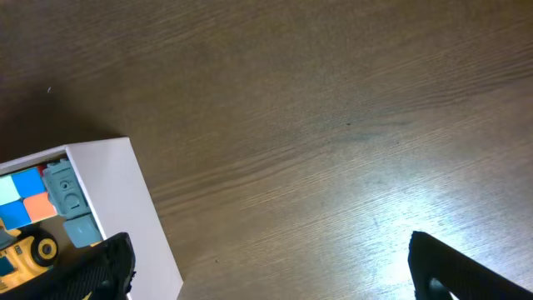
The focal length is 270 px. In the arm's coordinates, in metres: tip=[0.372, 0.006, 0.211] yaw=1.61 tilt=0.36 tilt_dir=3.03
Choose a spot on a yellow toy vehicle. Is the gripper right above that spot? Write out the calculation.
Yellow toy vehicle: at (28, 252)
Where the gripper would land: (254, 164)
Offset right in the image ≈ -0.232 m
Offset up in the image ≈ -0.087 m
Image right, in the arm's axes = (cos(yaw), sin(yaw)) = (cos(1.61), sin(1.61)) = (-0.039, 0.999)
Image up, in the arm's axes = (-sin(yaw), cos(yaw)) = (-0.999, -0.039)
Move = offset right · image right + offset up · image up = -0.232 · (-0.039, 0.999) + (-0.087) · (-0.999, -0.039) = (0.096, -0.228) m
New position = tip + move = (0.372, 0.006) + (0.096, -0.228) = (0.468, -0.222) m
Distance to move = √(0.096² + (-0.228)²) = 0.247 m
Lined up (within 0.02 m)? 0.247 ≥ 0.02, so no
